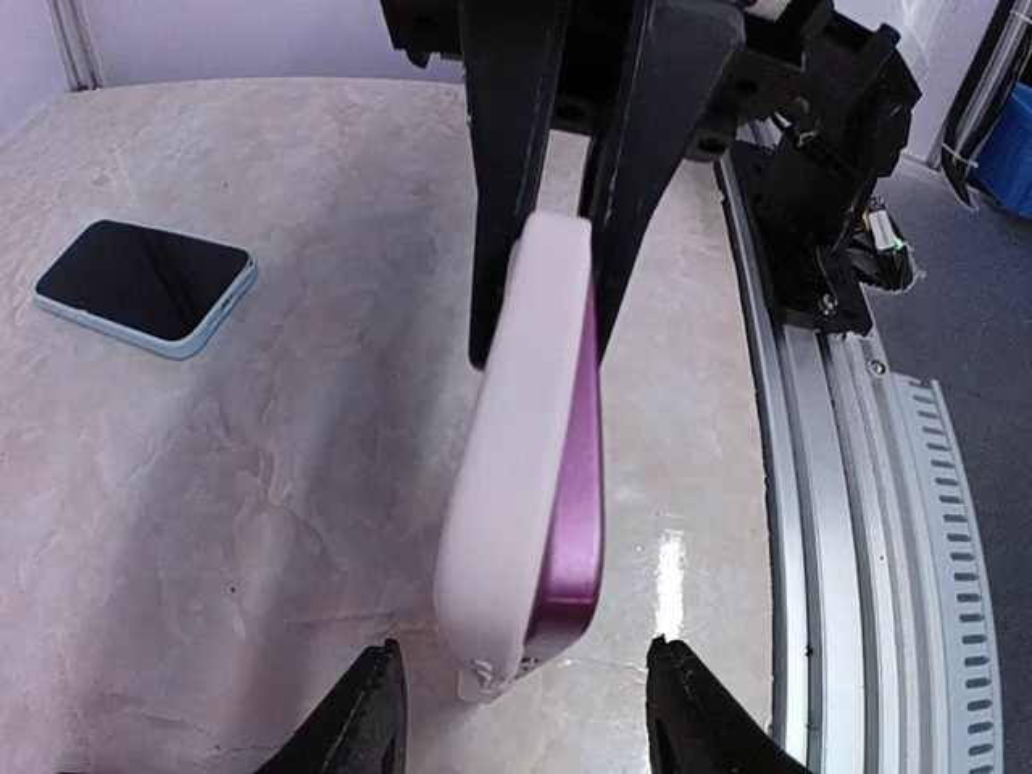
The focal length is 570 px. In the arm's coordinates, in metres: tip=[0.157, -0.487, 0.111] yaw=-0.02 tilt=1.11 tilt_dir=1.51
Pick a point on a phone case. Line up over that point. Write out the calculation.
Phone case: pixel (178, 350)
Going straight down, the gripper lands at: (524, 669)
Gap right in the image ≈ -0.159 m
Gap up in the image ≈ 0.149 m
Image right, in the arm's axes = (cos(yaw), sin(yaw)) = (cos(-0.02), sin(-0.02)) = (1.000, -0.020)
Image up, in the arm's axes = (-sin(yaw), cos(yaw)) = (0.020, 1.000)
Move = gap right × image right + gap up × image up = -0.159 × (1.000, -0.020) + 0.149 × (0.020, 1.000) = (-0.156, 0.152) m
New position = tip + move = (0.157, -0.487) + (-0.156, 0.152) = (0.001, -0.335) m
Length of the move = √((-0.156)² + 0.152²) = 0.218 m
Lined up before moving (within 0.02 m)? 0.218 ≥ 0.02, so no
